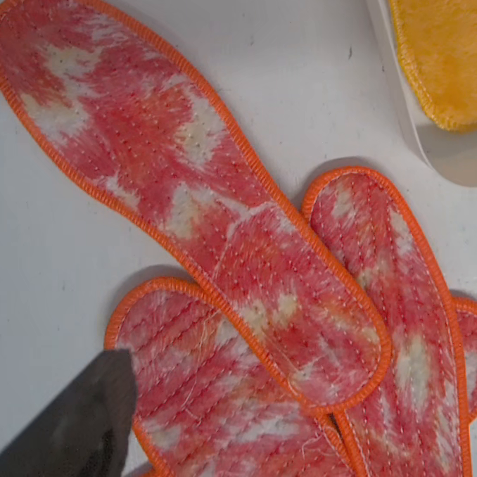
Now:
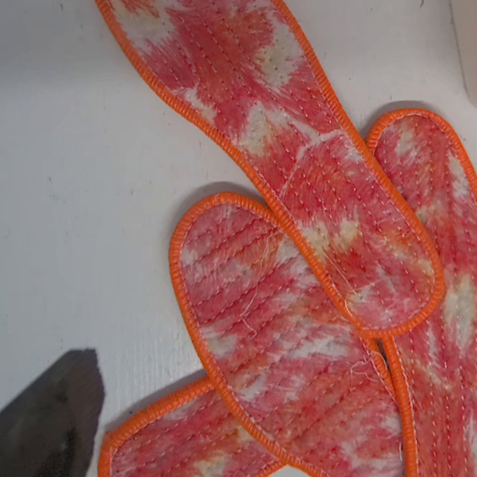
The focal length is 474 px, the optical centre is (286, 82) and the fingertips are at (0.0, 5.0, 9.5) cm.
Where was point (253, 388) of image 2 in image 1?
out of view
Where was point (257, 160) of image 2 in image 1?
[185, 243]
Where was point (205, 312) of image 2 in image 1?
[146, 404]
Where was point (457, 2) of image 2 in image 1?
[384, 52]
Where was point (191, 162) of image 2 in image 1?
[122, 249]
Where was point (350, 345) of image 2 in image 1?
[300, 423]
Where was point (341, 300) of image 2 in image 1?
[285, 379]
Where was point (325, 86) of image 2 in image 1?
[251, 158]
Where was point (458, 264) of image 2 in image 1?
[408, 325]
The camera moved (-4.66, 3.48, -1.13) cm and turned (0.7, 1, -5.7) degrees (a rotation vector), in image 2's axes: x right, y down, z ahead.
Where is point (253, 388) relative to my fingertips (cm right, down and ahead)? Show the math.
In image 1: out of view, so can't triangulate
Depth ≈ 24.8 cm
Right of the camera ≈ -1.8 cm
Down from the camera ≈ 15.0 cm
Offset = (right, down, depth) - fingertips = (-1.8, 15.0, 24.8) - (0.0, 5.0, 9.5) = (-1.8, 10.0, 15.3) cm
Would closing now pinch that exact spot? no
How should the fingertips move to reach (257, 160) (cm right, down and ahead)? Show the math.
In image 1: (185, 243)
Lens distortion: small
Corrected for the turn = (185, 243) rotated by (-0.7, -1, 5.7) degrees = (160, 239)
Shift in x = 160 - 257 = -97 px
Pixels from centre = 160 - 286 = -126 px
Depth = (focal length * move right - pixels from centre * move ahead) / shift = (474 * (-4.66) - (-126) * (-1.13)) / (-97) = (-2208.84 - 142.38) / (-97) = -2351.22 / (-97) = 24.2 cm
Right of the camera ≈ -1.5 cm
Down from the camera ≈ 3.7 cm
Offset = (right, down, depth) - fingertips = (-1.5, 3.7, 24.2) - (0.0, 5.0, 9.5) = (-1.5, -1.3, 14.7) cm
Would closing now pinch that exact spot? no
